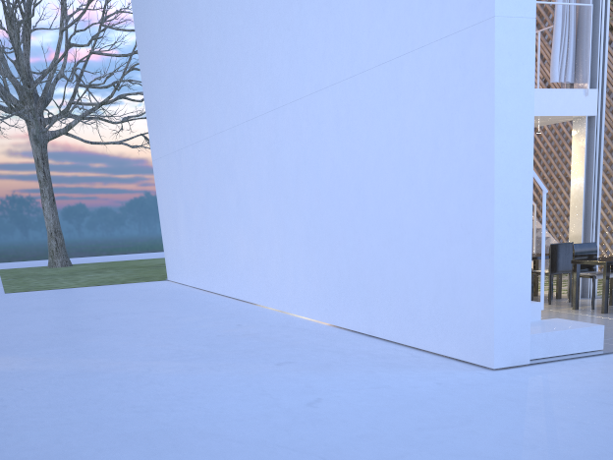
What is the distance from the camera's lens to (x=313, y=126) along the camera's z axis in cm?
549

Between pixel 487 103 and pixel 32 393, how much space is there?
2.34 metres

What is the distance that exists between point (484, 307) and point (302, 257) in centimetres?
239

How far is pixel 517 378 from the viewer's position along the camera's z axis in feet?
11.1

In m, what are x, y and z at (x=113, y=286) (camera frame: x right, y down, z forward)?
(-2.32, 0.69, 10.26)

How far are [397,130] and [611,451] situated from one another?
8.01 feet

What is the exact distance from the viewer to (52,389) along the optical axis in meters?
3.82

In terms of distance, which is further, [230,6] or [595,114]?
[230,6]

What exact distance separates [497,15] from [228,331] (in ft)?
8.93

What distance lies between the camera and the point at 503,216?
3.58 m

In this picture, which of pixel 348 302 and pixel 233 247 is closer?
pixel 348 302

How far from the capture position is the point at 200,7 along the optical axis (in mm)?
7781

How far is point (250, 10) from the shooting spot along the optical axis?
6.51 m

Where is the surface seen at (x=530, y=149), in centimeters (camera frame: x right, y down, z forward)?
(94, -32, 362)

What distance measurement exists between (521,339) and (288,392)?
1081 mm

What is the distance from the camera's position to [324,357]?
4229 mm

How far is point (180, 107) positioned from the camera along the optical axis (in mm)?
8934

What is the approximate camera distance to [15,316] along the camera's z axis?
729cm

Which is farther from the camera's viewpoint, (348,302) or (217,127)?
(217,127)

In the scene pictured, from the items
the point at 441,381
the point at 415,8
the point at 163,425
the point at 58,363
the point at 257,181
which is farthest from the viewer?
the point at 257,181

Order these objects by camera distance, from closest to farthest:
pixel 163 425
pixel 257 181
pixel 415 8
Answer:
pixel 163 425
pixel 415 8
pixel 257 181

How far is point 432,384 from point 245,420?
0.86m

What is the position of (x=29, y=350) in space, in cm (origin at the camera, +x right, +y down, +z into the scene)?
(-171, 73, 517)
